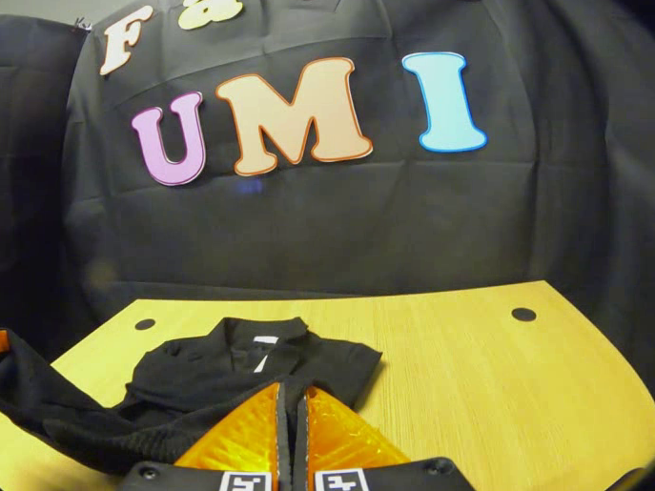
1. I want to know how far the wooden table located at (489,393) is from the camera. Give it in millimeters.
360
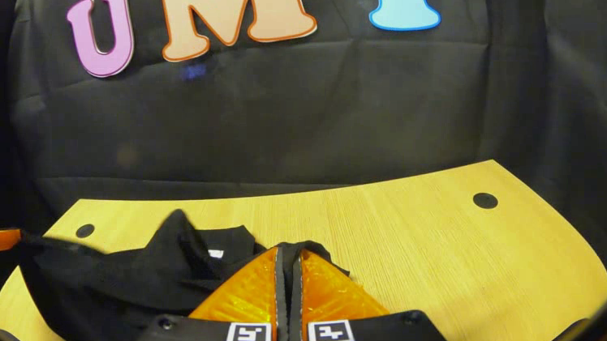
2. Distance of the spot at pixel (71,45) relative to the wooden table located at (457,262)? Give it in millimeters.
1078
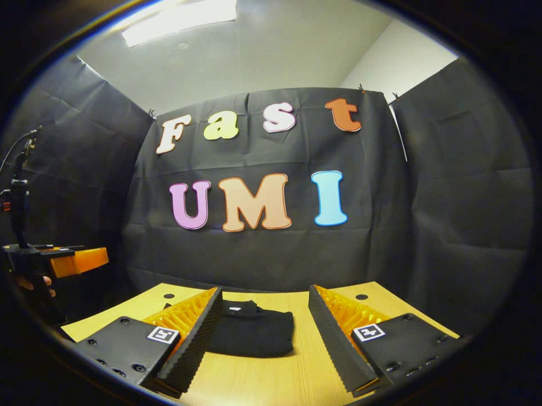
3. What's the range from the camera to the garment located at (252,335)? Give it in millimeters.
411
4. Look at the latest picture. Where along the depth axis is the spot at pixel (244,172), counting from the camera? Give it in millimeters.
988
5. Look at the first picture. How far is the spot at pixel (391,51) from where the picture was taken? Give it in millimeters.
647
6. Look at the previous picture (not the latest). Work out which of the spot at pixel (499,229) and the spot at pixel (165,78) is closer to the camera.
spot at pixel (499,229)
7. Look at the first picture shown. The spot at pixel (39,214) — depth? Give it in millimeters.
798
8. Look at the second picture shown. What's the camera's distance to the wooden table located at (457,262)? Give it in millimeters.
337
